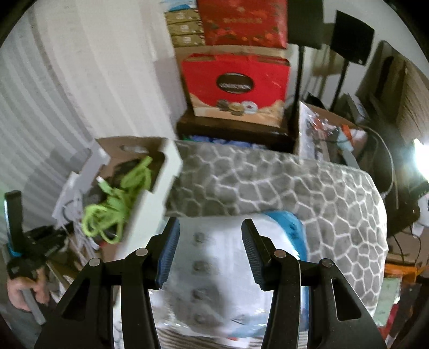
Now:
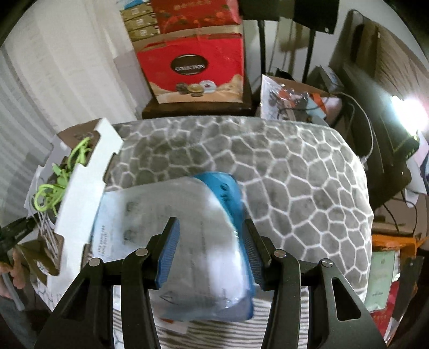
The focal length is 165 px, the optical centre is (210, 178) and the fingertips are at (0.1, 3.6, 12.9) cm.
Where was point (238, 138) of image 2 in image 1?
[298, 179]
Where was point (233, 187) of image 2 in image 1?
[299, 227]
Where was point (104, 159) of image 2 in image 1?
[167, 183]
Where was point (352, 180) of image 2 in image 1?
[377, 220]
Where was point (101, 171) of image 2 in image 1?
[163, 196]
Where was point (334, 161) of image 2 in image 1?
[366, 204]
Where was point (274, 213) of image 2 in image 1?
[324, 248]
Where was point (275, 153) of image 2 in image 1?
[327, 196]
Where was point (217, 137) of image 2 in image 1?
[281, 175]
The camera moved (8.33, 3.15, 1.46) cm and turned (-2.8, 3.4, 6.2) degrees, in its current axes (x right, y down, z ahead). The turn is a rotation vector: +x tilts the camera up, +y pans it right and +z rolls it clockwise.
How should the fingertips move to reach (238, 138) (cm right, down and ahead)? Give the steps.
Match in image 1: (298, 179)
Lens distortion: too large to triangulate
Estimated depth ≈ 22.2 cm
Right of the camera = (x − centre x) × depth ÷ focal length = (238 − 210) × 22.2 ÷ 165 = 3.8 cm
Down from the camera = (y − centre y) × depth ÷ focal length = (138 − 178) × 22.2 ÷ 165 = -5.4 cm
From the fingertips = (right, down, depth) − fingertips = (3.8, -5.4, 22.2) − (0.1, 3.6, 12.9) = (3.7, -9.0, 9.3) cm
Between the fingers? no
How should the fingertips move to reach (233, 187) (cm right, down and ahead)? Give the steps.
Match in image 1: (299, 227)
Lens distortion: too large to triangulate
Estimated depth ≈ 18.1 cm
Right of the camera = (x − centre x) × depth ÷ focal length = (233 − 210) × 18.1 ÷ 165 = 2.5 cm
Down from the camera = (y − centre y) × depth ÷ focal length = (187 − 178) × 18.1 ÷ 165 = 1.0 cm
From the fingertips = (right, down, depth) − fingertips = (2.5, 1.0, 18.1) − (0.1, 3.6, 12.9) = (2.4, -2.6, 5.2) cm
Between the fingers? no
